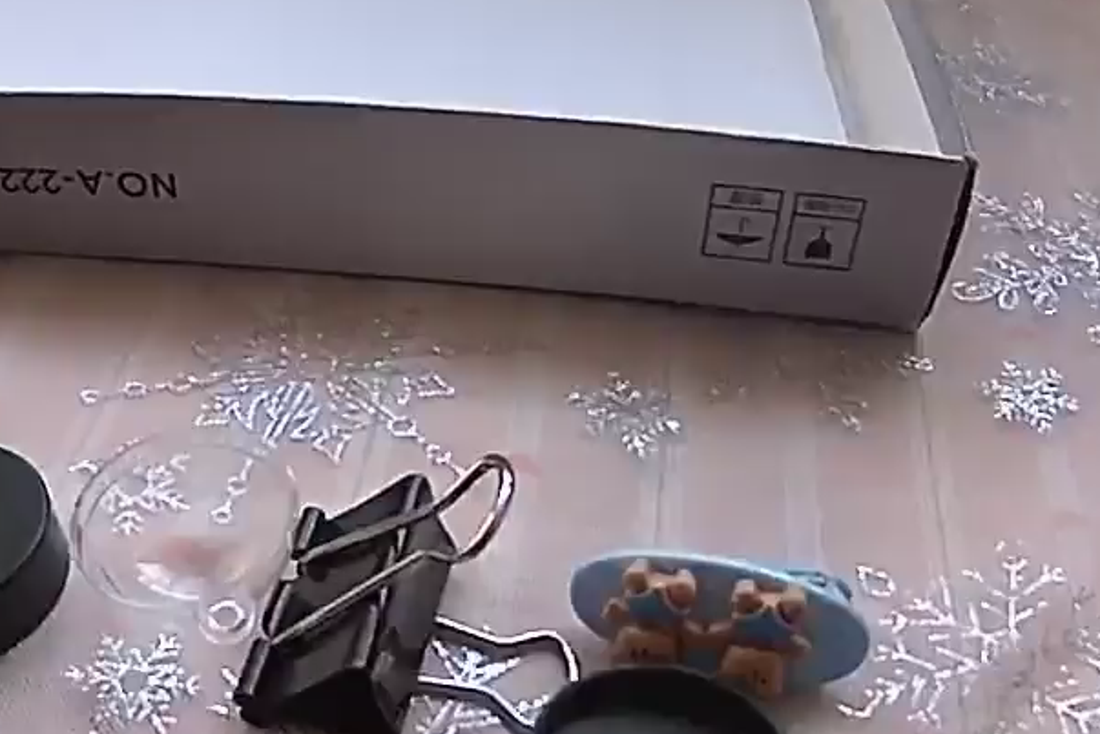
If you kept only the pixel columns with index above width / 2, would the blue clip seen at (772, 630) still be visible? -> Yes
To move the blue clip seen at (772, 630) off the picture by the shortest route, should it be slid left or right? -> Right
